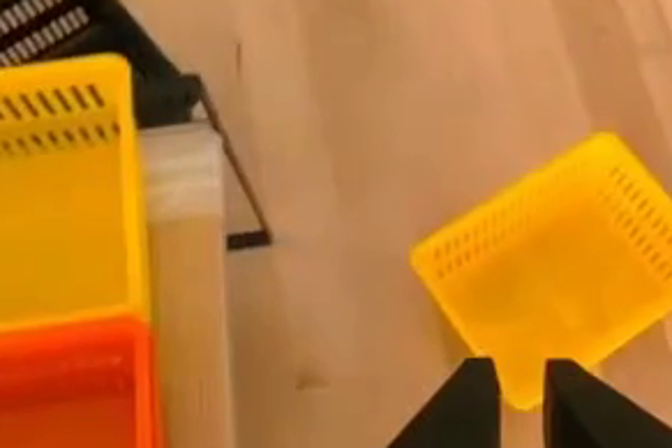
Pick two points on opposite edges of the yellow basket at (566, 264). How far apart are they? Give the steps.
Actual size: about 15.7 cm
Opposite edges: (462, 337), (664, 191)
Size in the image = sqrt((664 - 462)^2 + (337 - 191)^2) = 249 px
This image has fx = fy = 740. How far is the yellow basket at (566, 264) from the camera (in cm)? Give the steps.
Depth = focal length * actual size / size in the image = 740 * 15.7 / 249 = 46.7 cm
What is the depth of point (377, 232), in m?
0.503
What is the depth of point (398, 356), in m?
0.471
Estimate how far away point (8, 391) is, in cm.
28.7
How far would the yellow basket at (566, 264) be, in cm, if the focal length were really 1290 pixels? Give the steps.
Depth = focal length * actual size / size in the image = 1290 * 15.7 / 249 = 81.3 cm
